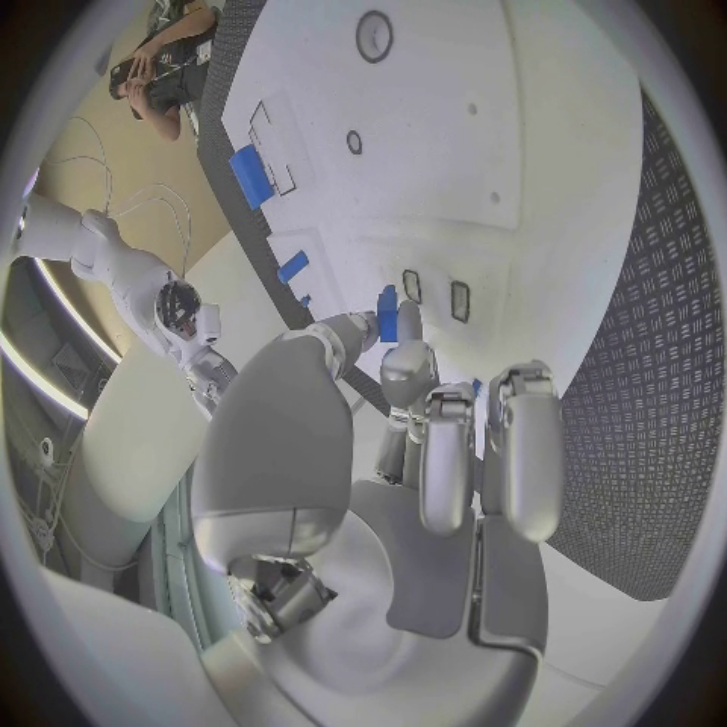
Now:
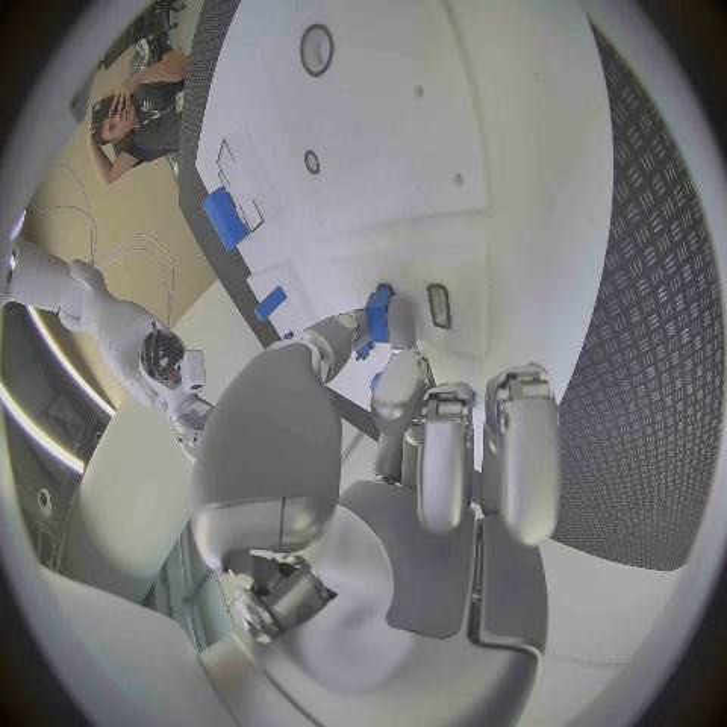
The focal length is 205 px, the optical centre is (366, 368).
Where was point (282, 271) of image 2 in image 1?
[307, 237]
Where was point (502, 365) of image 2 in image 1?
[505, 364]
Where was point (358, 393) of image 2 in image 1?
[369, 366]
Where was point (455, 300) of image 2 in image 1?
[475, 300]
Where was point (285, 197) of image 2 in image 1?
[320, 168]
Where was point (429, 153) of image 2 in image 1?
[471, 167]
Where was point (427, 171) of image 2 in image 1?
[467, 182]
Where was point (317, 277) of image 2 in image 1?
[343, 250]
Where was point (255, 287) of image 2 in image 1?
[276, 248]
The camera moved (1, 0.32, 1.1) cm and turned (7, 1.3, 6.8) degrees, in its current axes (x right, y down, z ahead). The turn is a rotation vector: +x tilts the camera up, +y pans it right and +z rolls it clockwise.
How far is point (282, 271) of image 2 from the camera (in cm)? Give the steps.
Same point in image 1: (307, 237)
Lens distortion: too large to triangulate
Estimated depth: about 19.1 cm
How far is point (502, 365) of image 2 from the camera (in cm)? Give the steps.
Same point in image 1: (505, 364)
Lens distortion: too large to triangulate
Estimated depth: about 10.8 cm
